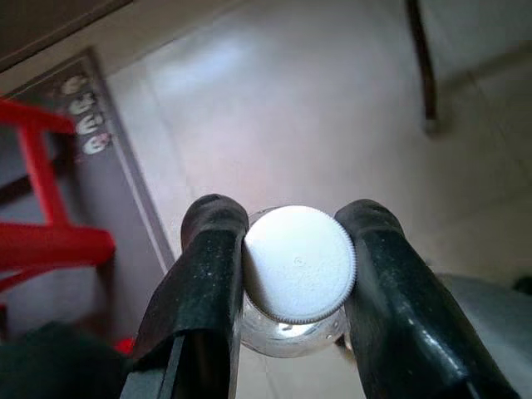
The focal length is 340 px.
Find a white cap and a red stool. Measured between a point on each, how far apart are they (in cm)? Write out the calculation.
White cap: at (300, 262), depth ≈ 7.8 cm
Red stool: at (91, 243), depth ≈ 69.0 cm
Offset in the image plane ≈ 38.2 cm
Depth offset = 69.0 - 7.8 = 61.2 cm
Distance = √(offset in the image plane² + depth offset²) = √(38.2² + 61.2²) = 72.1 cm
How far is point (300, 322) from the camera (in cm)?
7.3
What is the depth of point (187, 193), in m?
0.719
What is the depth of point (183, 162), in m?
0.726
